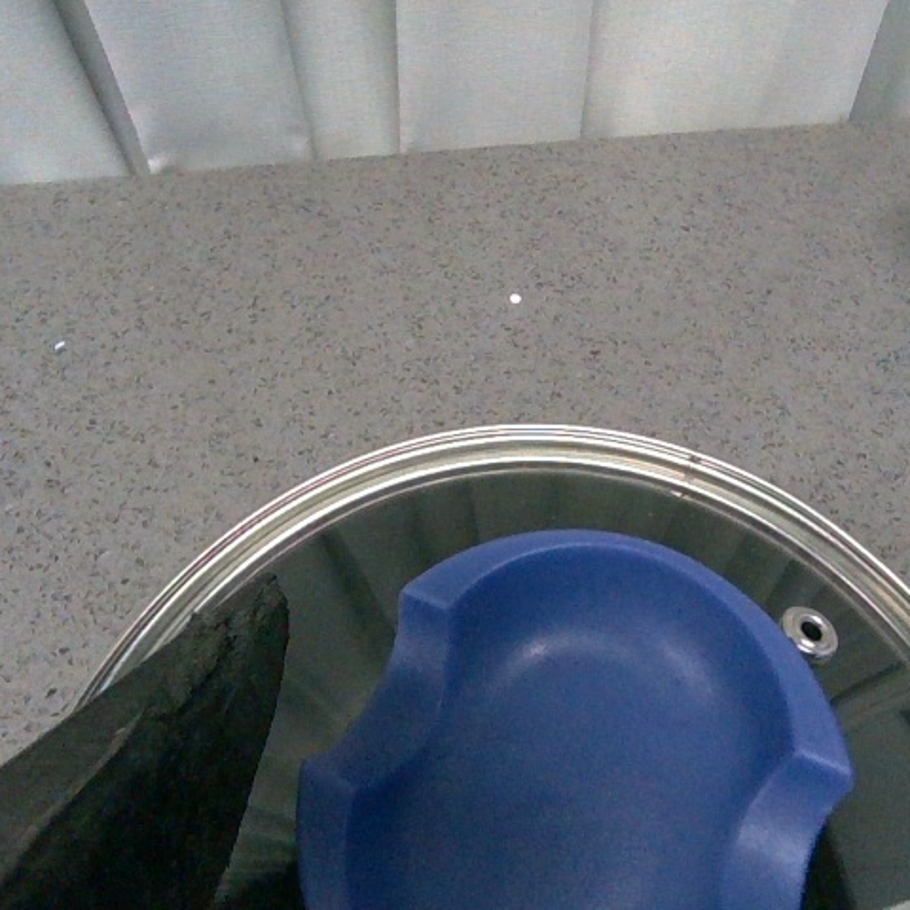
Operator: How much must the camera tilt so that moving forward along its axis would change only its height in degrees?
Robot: 38°
